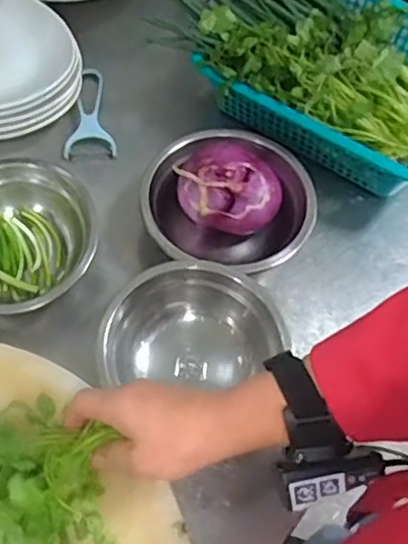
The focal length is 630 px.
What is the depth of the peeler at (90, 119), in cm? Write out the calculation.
Edge pixels: (93, 69), (66, 160)
Real size ≈ 11.6 cm
Size in the image = sqrt((93 - 66)^2 + (160 - 69)^2) = 95 px
Depth = focal length * real size / size in the image = 630 * 11.6 / 95 = 76.9 cm
